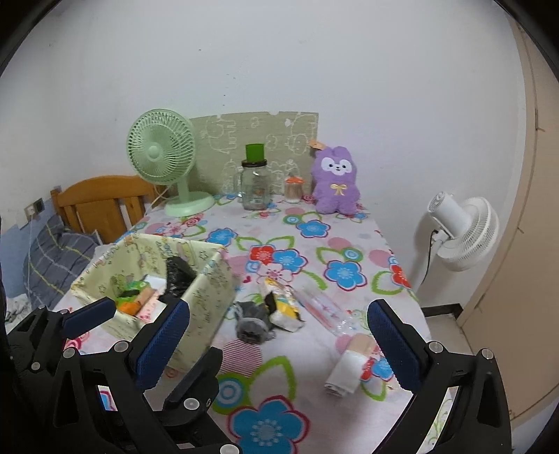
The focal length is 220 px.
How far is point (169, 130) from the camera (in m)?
0.432
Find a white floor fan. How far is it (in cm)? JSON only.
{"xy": [461, 231], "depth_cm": 52.0}
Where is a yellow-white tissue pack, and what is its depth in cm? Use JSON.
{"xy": [283, 304], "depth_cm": 26.3}
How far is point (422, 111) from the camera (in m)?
0.515
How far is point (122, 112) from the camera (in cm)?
57.9
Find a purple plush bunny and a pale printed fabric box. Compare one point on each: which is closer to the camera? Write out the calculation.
Purple plush bunny: at (335, 183), depth ≈ 57.0 cm
Pale printed fabric box: at (206, 297), depth ≈ 23.8 cm
Comparison: 23.8 < 57.0
Answer: pale printed fabric box
